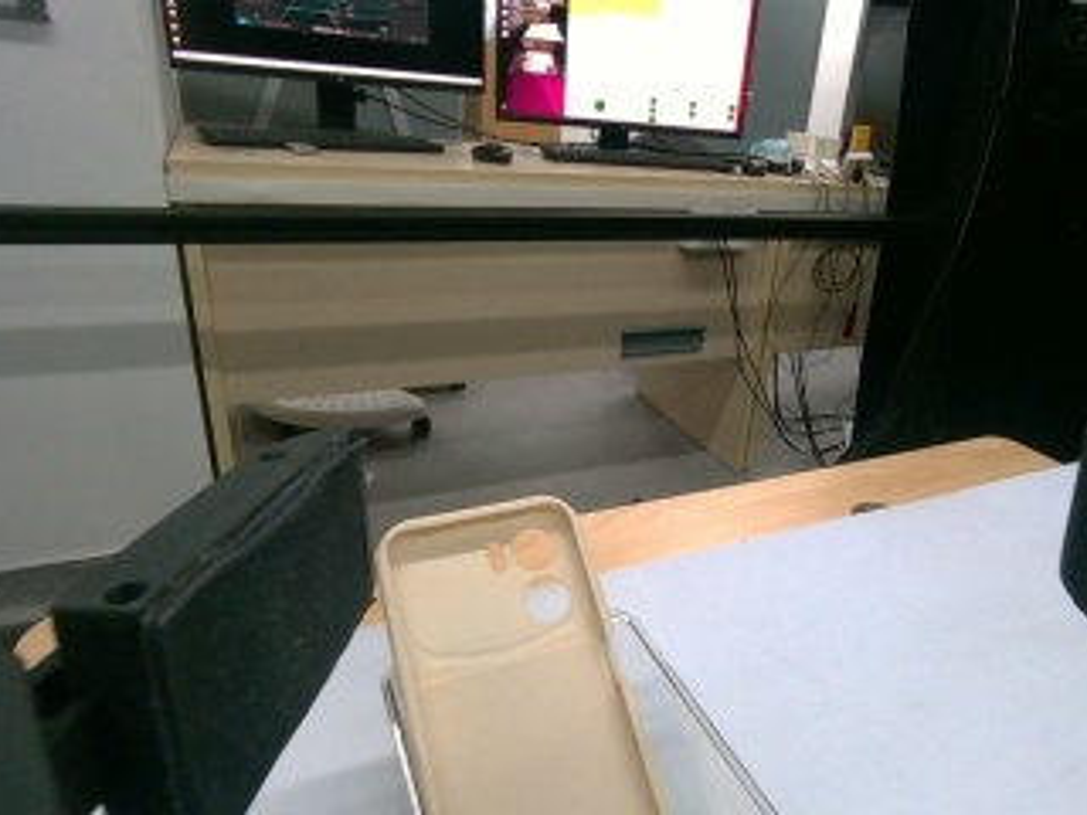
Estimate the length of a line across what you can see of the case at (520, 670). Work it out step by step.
Real size: about 8.4 cm
Edge pixels: (390, 703), (617, 646)
Apparent size = sqrt((617 - 390)^2 + (703 - 646)^2) = 234 px
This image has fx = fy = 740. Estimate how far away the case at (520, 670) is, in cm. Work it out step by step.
Depth = focal length * real size / apparent size = 740 * 8.4 / 234 = 26.6 cm
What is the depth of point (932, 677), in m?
0.39
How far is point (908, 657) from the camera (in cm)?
40.2
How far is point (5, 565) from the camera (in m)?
1.22
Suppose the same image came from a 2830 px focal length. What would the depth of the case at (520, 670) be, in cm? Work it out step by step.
Depth = focal length * real size / apparent size = 2830 * 8.4 / 234 = 101.6 cm
